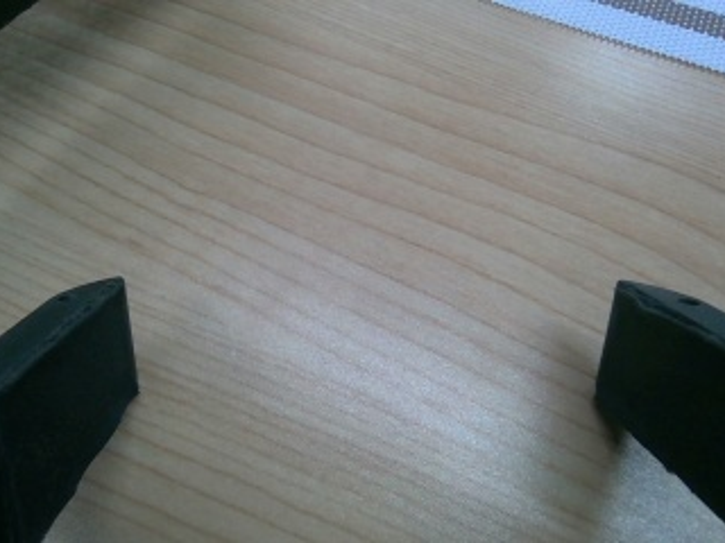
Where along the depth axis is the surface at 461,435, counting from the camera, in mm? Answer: 94 mm, roughly.
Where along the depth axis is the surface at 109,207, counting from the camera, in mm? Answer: 110 mm, roughly.
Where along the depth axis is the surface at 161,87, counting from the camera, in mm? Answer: 127 mm, roughly.
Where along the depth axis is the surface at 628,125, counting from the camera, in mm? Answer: 132 mm, roughly.
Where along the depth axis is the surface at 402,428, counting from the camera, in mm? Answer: 94 mm, roughly.
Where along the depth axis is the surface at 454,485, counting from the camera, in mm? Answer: 90 mm, roughly.
